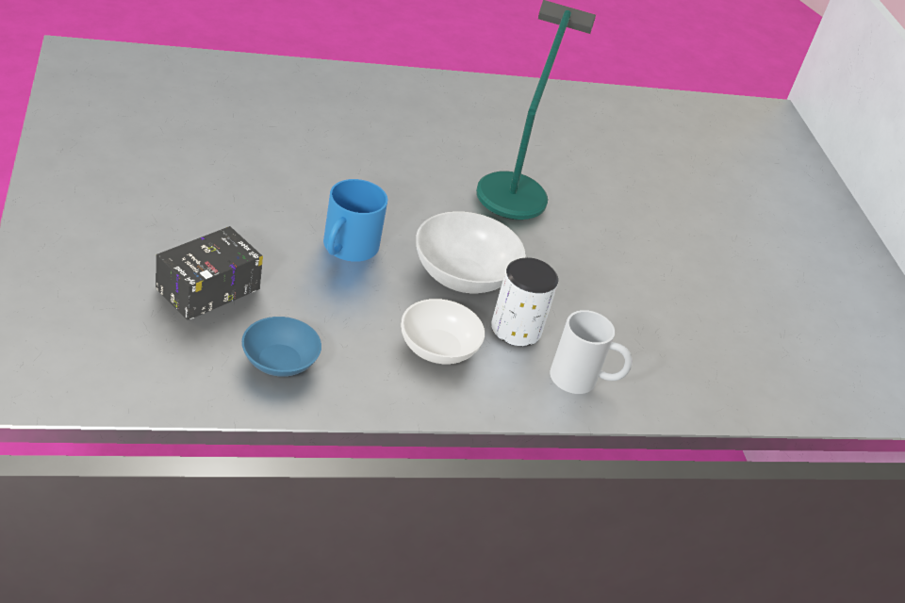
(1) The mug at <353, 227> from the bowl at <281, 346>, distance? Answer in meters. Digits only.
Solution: 0.22
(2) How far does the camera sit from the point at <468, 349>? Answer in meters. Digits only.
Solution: 1.59
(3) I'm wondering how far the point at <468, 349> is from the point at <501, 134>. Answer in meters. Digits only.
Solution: 0.58
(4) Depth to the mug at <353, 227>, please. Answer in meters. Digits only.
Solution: 1.66
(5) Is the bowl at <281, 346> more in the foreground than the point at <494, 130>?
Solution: yes
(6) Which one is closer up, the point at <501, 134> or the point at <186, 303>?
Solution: point at <186, 303>
